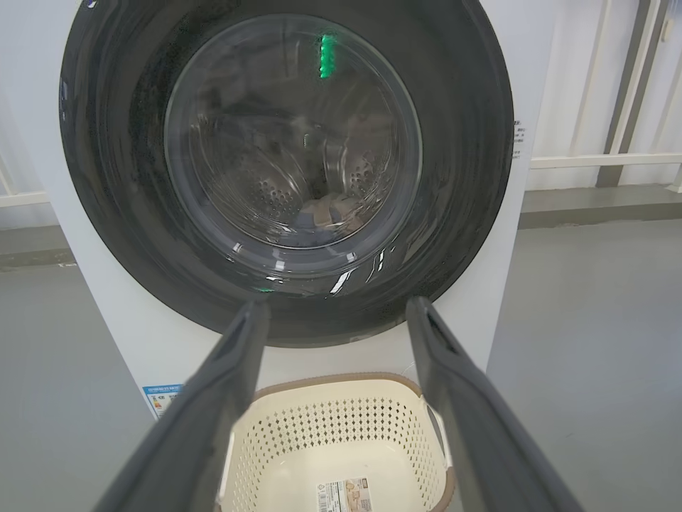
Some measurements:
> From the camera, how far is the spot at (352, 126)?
39.4 cm.
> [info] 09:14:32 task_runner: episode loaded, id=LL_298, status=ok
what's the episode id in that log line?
LL_298
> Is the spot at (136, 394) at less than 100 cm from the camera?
Yep.
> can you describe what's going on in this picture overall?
a white front-loading washing machine with a big dark round door stands on a smooth grey floor, with white railings behind it. a cream perforated basket with a brown rim sits in front of it, holding little besides a small printed label or card. two dark gripper fingers reach in from the bottom of the view.
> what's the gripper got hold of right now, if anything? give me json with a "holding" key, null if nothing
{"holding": null}
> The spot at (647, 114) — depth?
120.9 cm.
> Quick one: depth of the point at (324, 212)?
44.8 cm.
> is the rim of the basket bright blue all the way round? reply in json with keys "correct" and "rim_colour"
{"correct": false, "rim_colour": "brown"}
